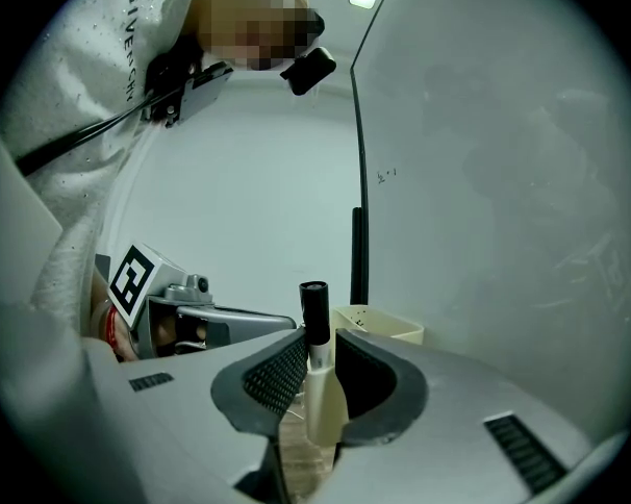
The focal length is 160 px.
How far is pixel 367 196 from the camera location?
25.7 centimetres

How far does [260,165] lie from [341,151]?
87.3 cm

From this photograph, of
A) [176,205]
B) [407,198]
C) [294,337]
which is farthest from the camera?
[176,205]

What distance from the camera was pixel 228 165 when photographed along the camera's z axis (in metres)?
1.264

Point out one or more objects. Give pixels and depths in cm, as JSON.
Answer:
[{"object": "whiteboard marker", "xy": [313, 309], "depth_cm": 9.9}]

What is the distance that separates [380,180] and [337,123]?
6.462 feet

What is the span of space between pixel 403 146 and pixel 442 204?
105mm

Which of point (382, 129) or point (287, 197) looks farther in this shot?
point (287, 197)

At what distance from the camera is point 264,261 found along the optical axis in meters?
1.340

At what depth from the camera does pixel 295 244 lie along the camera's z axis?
140.4cm

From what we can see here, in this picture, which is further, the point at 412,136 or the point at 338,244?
the point at 338,244

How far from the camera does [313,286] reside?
10.0 centimetres

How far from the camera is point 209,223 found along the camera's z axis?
1.233m

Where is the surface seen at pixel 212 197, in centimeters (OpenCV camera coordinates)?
(-93.2, -49.1, 123.7)

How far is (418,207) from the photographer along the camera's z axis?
14.5 cm

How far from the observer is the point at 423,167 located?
13.5 centimetres

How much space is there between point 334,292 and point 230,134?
6.221 ft

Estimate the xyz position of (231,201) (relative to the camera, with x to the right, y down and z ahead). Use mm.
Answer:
(-756, -452, 1282)
